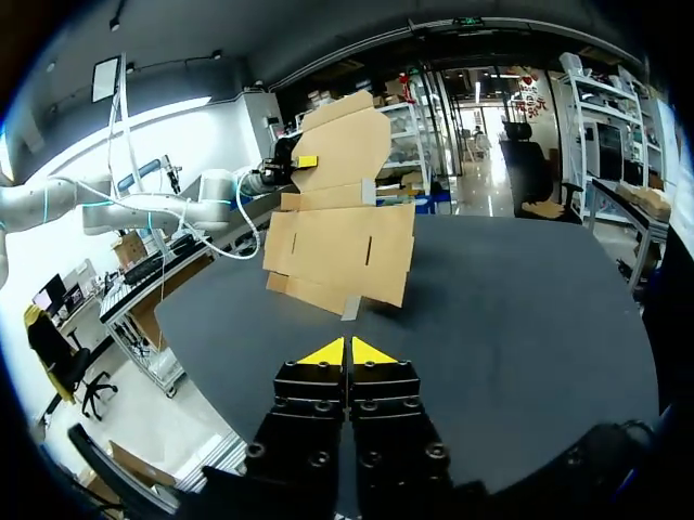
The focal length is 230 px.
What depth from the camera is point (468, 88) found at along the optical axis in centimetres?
334.9

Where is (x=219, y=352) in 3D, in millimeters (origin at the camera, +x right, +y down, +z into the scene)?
(-224, 160, 327)

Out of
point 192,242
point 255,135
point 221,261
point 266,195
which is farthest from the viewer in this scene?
point 255,135

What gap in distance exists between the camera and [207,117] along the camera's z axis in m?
2.57

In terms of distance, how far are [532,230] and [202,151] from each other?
150.92 inches

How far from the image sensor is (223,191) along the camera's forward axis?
0.50 meters

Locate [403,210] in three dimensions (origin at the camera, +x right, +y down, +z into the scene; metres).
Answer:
(0.072, -0.065, 0.291)

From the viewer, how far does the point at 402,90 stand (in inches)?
82.08

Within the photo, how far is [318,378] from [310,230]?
35.9 centimetres

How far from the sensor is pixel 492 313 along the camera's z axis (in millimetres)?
272

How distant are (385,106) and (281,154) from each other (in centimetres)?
235.6

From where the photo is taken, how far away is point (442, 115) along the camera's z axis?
1997 millimetres

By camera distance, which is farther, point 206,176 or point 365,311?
point 206,176

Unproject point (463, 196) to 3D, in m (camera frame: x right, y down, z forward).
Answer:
(1.777, -0.988, 3.140)

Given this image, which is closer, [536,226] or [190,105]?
[536,226]

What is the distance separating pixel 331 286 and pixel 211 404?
27.1cm

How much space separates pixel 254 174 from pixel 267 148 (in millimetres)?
3515

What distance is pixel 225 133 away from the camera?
290.6 centimetres

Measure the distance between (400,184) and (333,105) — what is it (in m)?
2.60

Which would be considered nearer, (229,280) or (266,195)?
(229,280)

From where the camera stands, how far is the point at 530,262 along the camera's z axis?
334mm

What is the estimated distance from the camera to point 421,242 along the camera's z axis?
0.52m

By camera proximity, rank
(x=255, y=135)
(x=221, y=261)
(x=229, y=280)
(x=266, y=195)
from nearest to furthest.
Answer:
(x=229, y=280) < (x=221, y=261) < (x=266, y=195) < (x=255, y=135)
